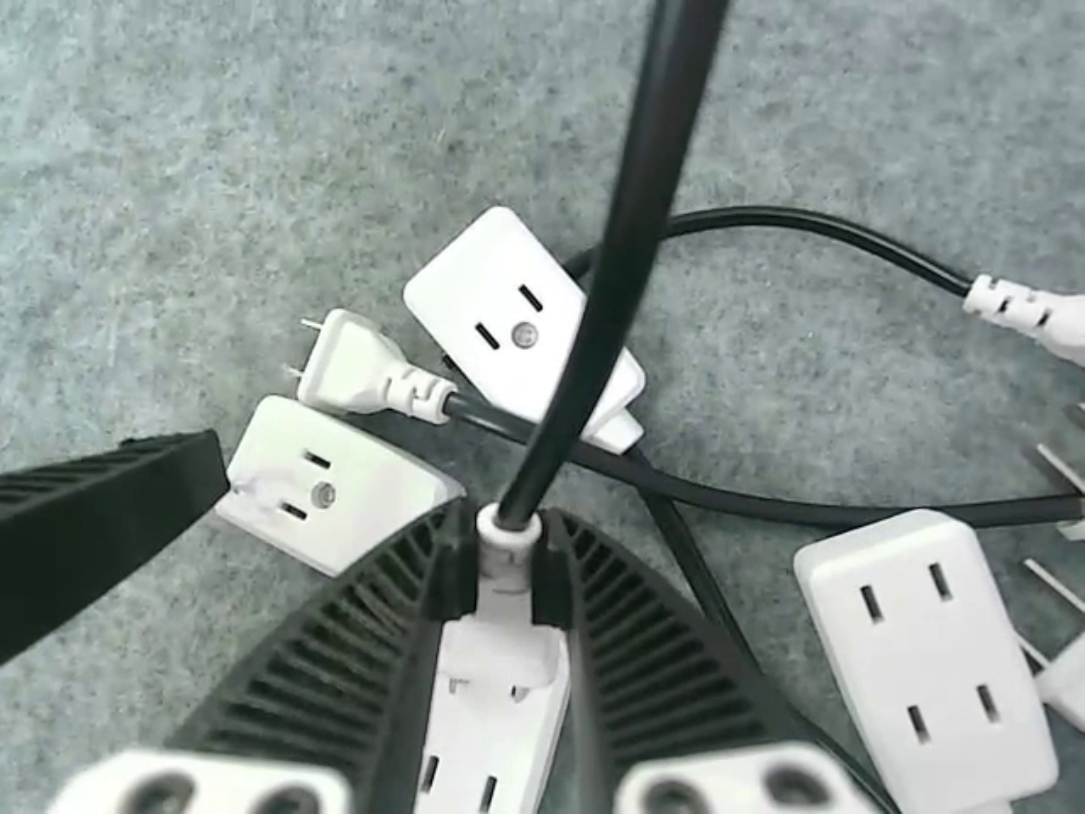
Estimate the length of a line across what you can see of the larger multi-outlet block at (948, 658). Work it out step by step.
Real span: about 3.1 cm
Opposite edges: (844, 699), (1015, 633)
Span in pixels = sqrt((1015 - 844)^2 + (699 - 633)^2) = 183 px
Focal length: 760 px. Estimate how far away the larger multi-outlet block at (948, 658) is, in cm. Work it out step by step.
Depth = focal length * real span / span in pixels = 760 * 3.1 / 183 = 12.9 cm
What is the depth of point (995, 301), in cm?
15.2
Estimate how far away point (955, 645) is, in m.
0.132
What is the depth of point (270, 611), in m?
0.182
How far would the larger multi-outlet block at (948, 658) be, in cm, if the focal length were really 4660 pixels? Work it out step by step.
Depth = focal length * real span / span in pixels = 4660 * 3.1 / 183 = 78.9 cm
